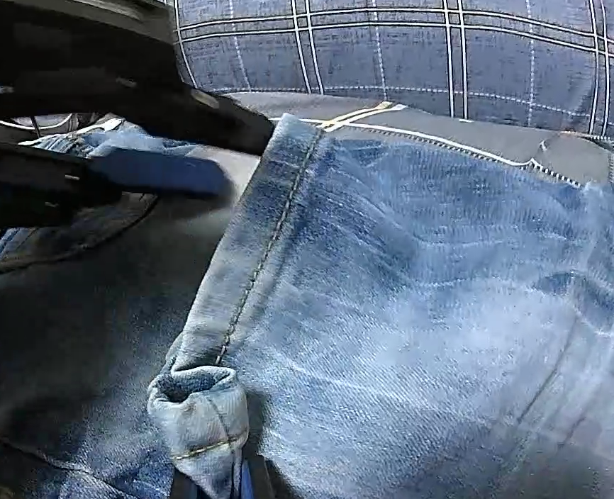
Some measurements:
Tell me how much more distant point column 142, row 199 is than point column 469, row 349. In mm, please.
From the viewpoint, point column 142, row 199 is farther than point column 469, row 349 by approximately 54 millimetres.
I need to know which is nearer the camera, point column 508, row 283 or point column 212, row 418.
Point column 508, row 283 and point column 212, row 418 differ in depth, and the closer of them is point column 212, row 418.
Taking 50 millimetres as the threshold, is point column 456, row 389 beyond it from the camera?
yes
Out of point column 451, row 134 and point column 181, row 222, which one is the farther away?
In this photo, of point column 451, row 134 and point column 181, row 222, the more distant one is point column 451, row 134.
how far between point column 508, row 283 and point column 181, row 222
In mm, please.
The distance from point column 508, row 283 to point column 181, row 222 is 122 millimetres.
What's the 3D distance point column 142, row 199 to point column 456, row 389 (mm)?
The distance of point column 142, row 199 from point column 456, row 389 is about 141 millimetres.
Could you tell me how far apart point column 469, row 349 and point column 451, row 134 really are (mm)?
In the real scene, point column 469, row 349 and point column 451, row 134 are separated by 247 millimetres, point to point.
